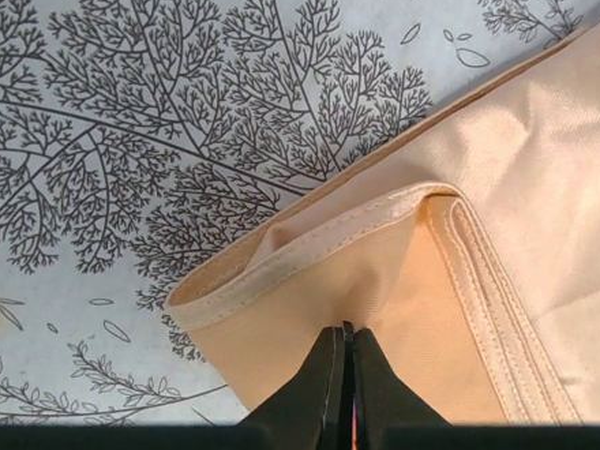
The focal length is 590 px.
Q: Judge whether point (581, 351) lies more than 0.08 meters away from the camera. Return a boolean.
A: true
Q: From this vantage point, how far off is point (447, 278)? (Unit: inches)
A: 7.2 inches
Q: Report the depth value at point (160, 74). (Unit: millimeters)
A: 154 millimeters
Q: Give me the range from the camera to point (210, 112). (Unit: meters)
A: 0.159 meters
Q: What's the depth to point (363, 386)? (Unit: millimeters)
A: 97 millimeters
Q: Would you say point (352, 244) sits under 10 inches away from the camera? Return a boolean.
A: true
